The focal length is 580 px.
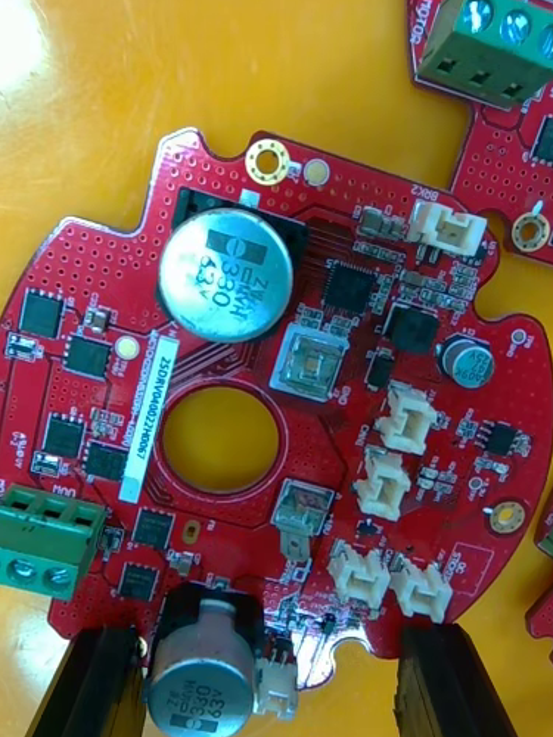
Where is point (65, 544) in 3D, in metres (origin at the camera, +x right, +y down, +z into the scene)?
(-0.031, 0.026, 0.085)

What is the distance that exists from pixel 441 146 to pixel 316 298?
0.108 ft

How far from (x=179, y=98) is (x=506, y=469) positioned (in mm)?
77

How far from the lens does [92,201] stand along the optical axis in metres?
0.085

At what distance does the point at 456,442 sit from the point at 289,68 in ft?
0.204

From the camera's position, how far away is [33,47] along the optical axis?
77mm

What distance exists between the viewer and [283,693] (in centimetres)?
10.1

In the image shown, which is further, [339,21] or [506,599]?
[506,599]

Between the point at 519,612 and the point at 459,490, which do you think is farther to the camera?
the point at 519,612

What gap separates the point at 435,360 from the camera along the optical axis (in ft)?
0.289

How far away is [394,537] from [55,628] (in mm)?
61

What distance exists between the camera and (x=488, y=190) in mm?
90

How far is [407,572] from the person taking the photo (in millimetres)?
95

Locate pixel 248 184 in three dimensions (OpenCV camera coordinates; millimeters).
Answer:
(-4, -25, 80)

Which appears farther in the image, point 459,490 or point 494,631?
point 494,631

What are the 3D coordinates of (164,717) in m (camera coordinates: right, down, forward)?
(-0.017, 0.054, 0.089)

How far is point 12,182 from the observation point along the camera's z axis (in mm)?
82

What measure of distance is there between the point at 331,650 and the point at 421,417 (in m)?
0.050

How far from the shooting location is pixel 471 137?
87 mm

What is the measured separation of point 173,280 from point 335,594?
0.205 ft

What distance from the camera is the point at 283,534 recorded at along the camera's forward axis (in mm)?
97
